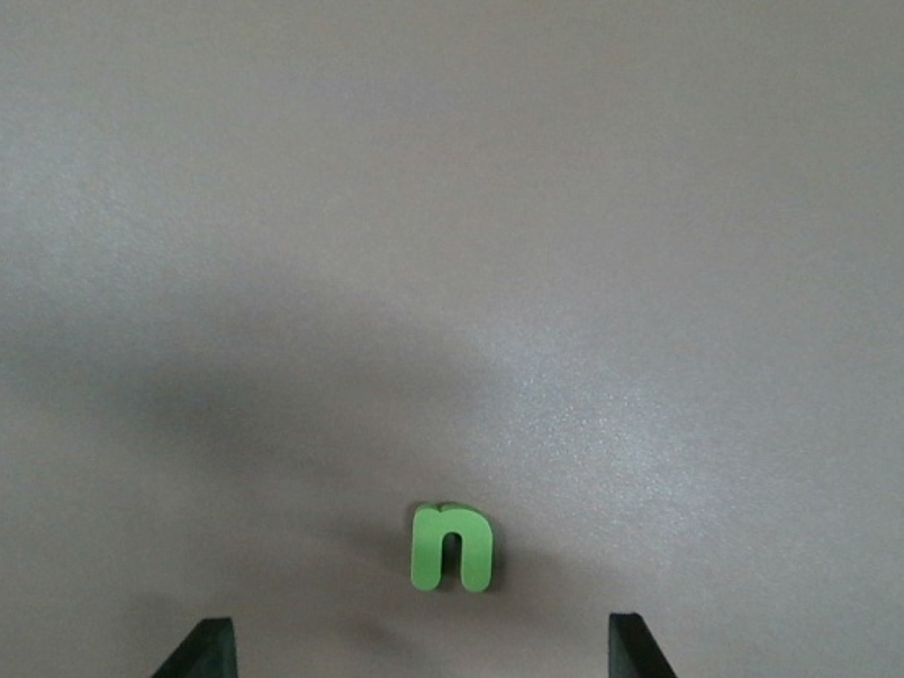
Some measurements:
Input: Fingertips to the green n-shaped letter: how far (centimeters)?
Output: roughly 3.1 centimetres
